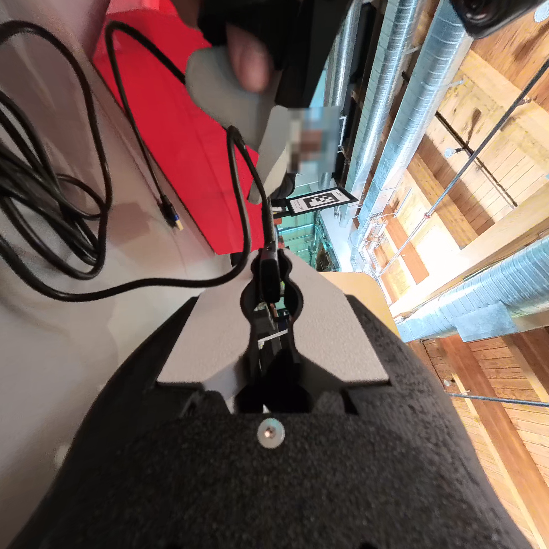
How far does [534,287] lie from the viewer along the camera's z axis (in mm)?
1685

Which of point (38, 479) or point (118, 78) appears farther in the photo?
point (118, 78)

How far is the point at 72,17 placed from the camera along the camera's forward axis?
5.94 inches

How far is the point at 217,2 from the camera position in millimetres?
89

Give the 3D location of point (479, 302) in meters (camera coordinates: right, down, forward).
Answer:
(1.952, 0.269, 2.198)

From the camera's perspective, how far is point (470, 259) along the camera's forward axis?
252.3 cm

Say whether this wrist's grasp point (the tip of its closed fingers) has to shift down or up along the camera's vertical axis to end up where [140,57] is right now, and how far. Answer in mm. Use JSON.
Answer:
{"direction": "up", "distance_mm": 134}

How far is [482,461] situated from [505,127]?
495.7cm

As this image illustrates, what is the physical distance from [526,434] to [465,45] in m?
4.584

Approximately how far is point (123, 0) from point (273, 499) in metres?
0.266

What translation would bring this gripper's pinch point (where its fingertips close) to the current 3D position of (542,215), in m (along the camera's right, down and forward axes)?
(2.070, -0.441, 1.628)

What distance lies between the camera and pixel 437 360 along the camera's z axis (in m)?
4.454

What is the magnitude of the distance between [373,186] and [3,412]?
15.449 ft

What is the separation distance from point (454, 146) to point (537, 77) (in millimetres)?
1413

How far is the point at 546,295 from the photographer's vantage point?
1.652m

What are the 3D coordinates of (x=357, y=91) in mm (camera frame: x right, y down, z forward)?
(1582, -3495, 4403)

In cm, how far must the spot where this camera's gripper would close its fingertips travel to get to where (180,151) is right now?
15.4

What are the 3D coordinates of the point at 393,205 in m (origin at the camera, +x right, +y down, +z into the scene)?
(2.437, -1.417, 4.725)

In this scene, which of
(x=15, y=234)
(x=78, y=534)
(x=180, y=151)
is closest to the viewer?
(x=78, y=534)

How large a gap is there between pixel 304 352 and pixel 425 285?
4002 millimetres

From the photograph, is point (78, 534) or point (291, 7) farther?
point (291, 7)

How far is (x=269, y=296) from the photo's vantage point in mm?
115

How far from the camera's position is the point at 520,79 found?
217.8 cm

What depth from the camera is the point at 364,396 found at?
0.060m

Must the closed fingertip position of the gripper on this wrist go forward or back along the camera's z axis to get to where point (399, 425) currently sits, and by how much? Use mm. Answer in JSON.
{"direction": "back", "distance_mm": 98}

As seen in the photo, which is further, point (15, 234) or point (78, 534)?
point (15, 234)

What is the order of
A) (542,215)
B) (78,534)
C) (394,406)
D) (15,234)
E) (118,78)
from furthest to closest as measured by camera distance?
1. (542,215)
2. (118,78)
3. (15,234)
4. (394,406)
5. (78,534)
